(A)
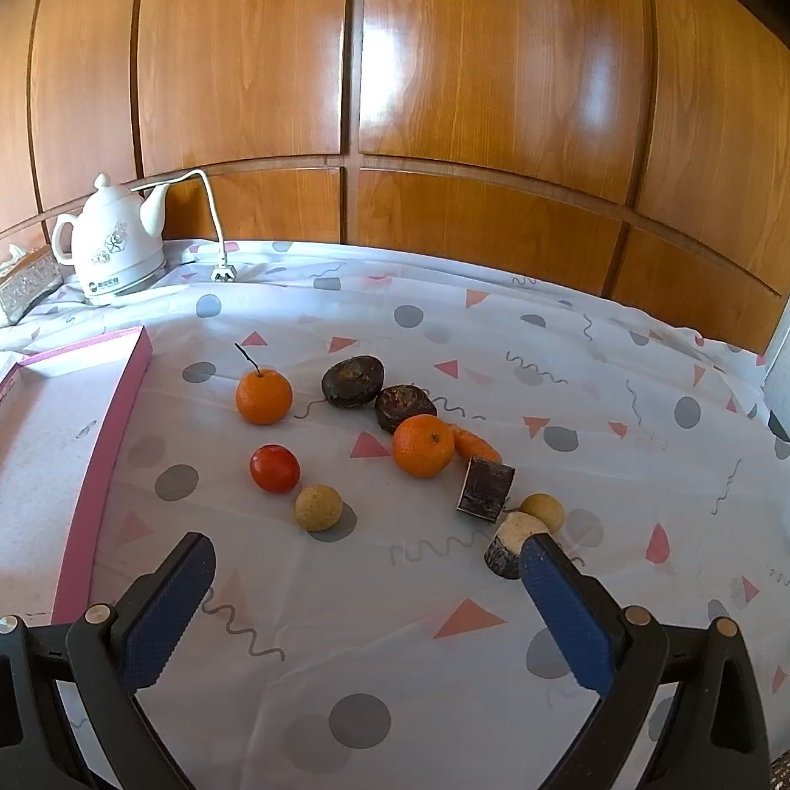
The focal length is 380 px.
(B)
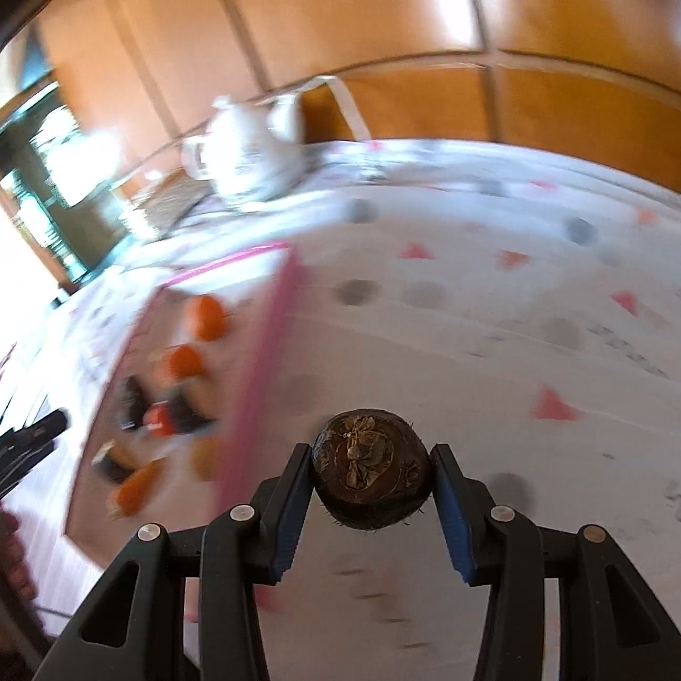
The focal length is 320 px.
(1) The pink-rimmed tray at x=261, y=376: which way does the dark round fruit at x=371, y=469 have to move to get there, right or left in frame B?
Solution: left
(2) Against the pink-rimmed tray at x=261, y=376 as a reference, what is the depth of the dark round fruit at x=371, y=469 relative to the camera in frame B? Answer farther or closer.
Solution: closer
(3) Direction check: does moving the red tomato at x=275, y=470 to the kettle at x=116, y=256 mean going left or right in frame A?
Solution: left
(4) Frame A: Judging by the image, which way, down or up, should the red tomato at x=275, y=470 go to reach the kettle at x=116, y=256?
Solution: up
